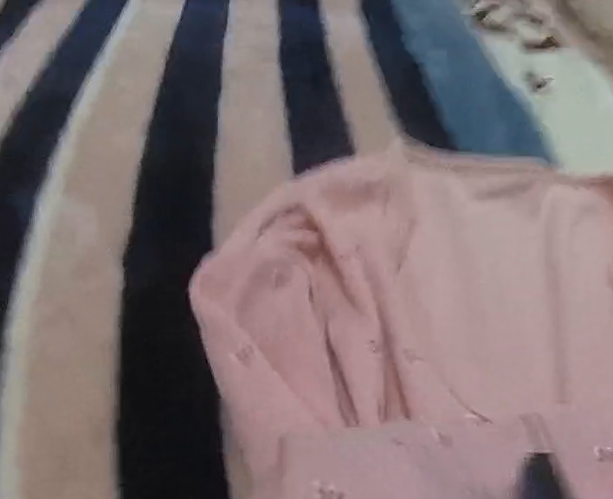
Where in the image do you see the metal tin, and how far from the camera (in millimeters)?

No metal tin in view, so I can't say.

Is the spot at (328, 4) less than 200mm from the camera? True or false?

False

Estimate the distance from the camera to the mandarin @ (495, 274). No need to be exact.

I can't spot any mandarin.

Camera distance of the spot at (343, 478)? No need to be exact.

113mm

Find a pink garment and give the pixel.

(445, 337)

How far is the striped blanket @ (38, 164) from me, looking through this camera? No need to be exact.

204mm

